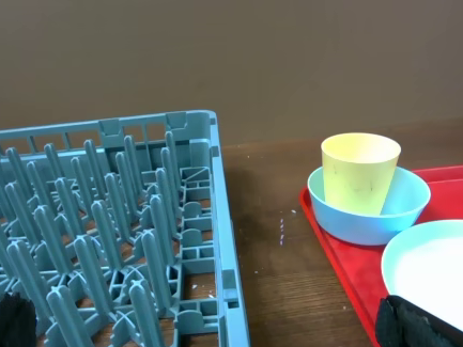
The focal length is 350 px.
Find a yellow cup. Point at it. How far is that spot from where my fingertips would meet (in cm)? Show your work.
Where the fingertips would meet: at (203, 315), depth ≈ 9.5 cm
Yellow cup: at (364, 170), depth ≈ 33.2 cm
Forward = object depth - fingertip depth = 33.2 - 9.5 = 23.7 cm
Right of the fingertips ≈ 15.2 cm
Down from the fingertips ≈ -5.6 cm
Total distance = √(forward² + right² + down²) = √(23.7² + 15.2² + (-5.6)²) = 28.7 cm
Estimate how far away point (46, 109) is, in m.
0.57
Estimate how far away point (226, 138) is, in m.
0.62
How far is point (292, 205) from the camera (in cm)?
43.8
